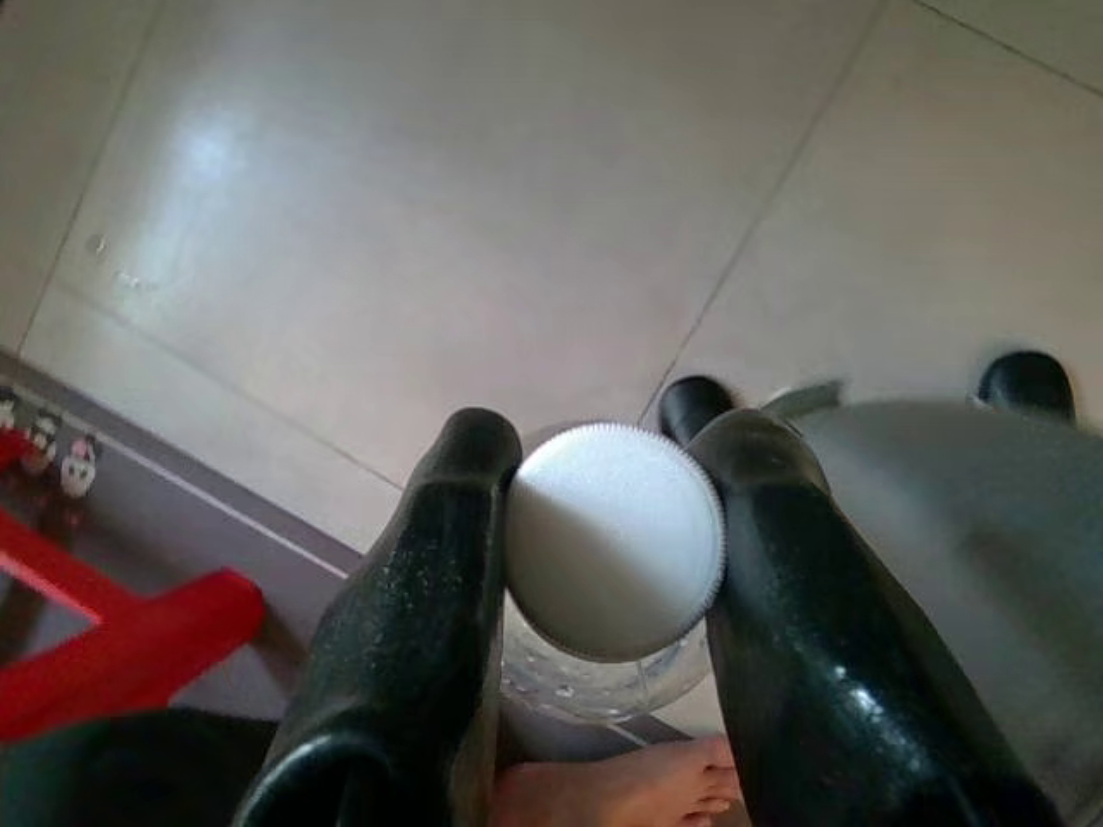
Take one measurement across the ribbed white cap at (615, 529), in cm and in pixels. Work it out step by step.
Real size ~ 2.7 cm
Edges: (615, 424), (615, 662)
Apparent size = 662 - 424 = 238 px
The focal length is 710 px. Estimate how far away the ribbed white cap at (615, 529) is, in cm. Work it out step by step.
Distance = focal length * real size / apparent size = 710 * 2.7 / 238 = 8.1 cm
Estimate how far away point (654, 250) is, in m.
0.59
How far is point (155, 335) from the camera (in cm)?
67.4
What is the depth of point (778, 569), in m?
0.07
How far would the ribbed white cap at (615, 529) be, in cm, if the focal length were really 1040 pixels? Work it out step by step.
Distance = focal length * real size / apparent size = 1040 * 2.7 / 238 = 11.8 cm
